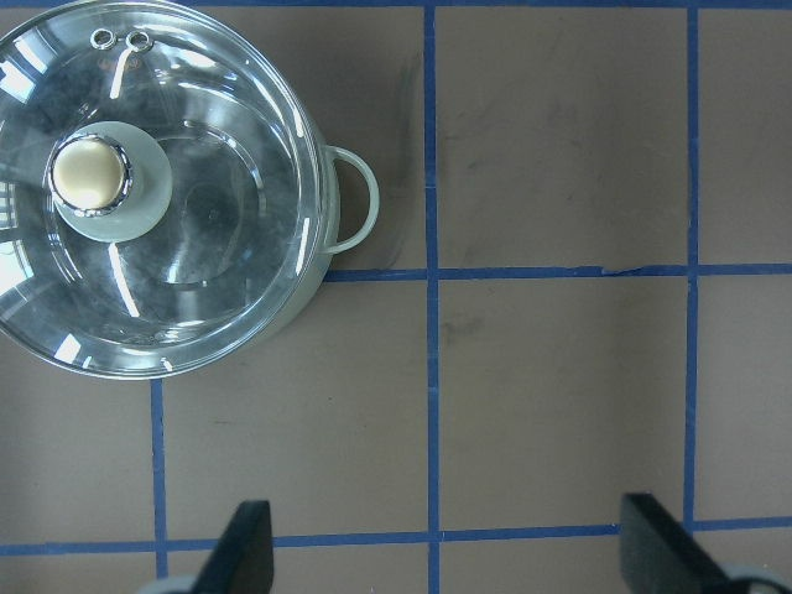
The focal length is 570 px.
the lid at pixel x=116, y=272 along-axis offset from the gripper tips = 27.5 cm
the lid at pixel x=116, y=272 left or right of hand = left
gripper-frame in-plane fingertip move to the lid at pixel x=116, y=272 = left: 22.4 cm; up: 5.1 cm
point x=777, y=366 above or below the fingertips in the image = above
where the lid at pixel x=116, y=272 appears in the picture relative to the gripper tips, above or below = above
